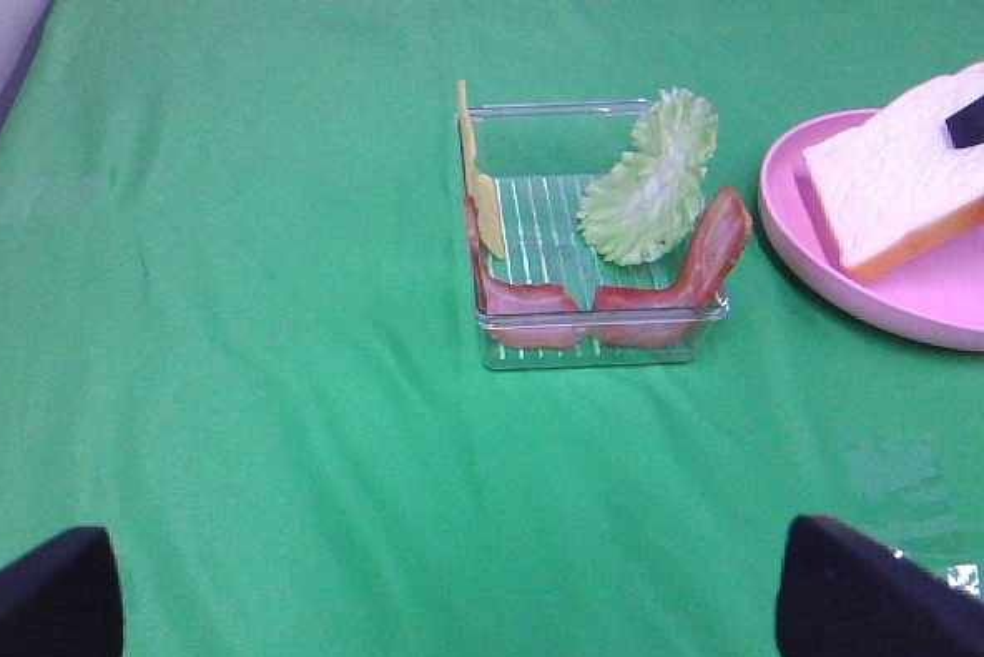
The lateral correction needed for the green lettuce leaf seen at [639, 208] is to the right.
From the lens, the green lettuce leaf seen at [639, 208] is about 50.2 cm away.
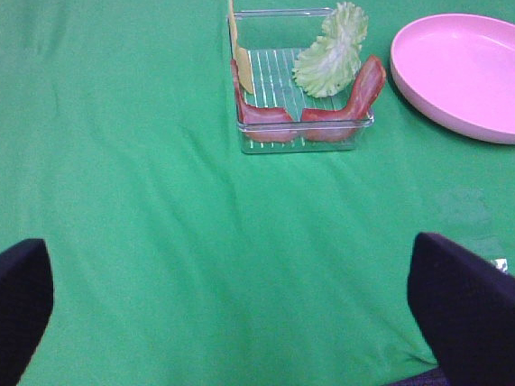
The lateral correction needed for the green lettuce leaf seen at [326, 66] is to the right.
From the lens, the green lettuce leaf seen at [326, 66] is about 50.2 cm away.
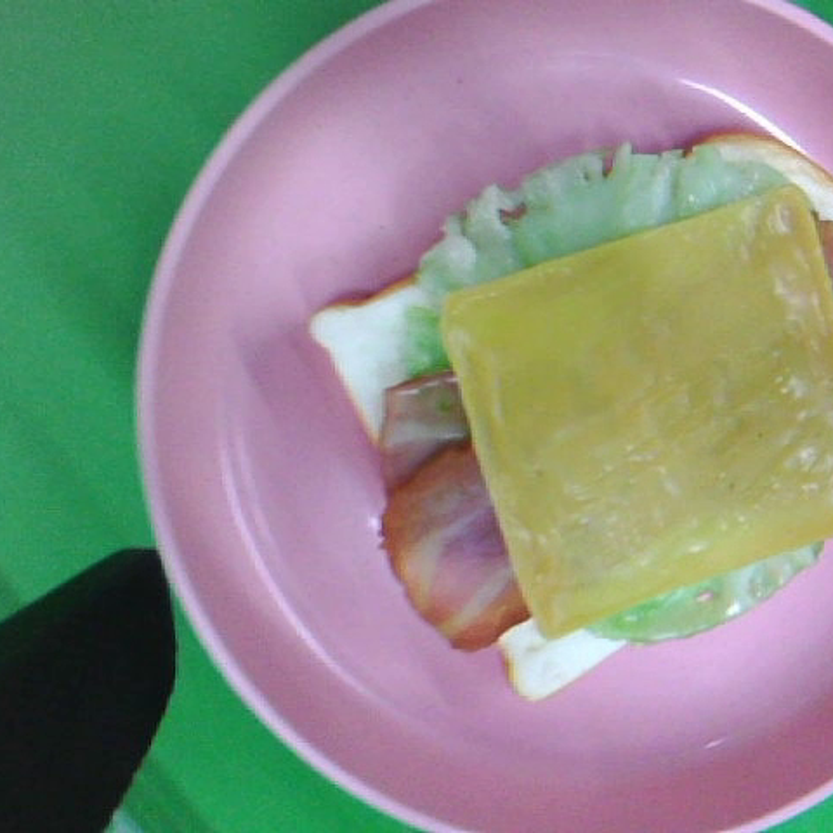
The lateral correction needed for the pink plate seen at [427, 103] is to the left.
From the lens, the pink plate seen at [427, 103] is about 20.7 cm away.
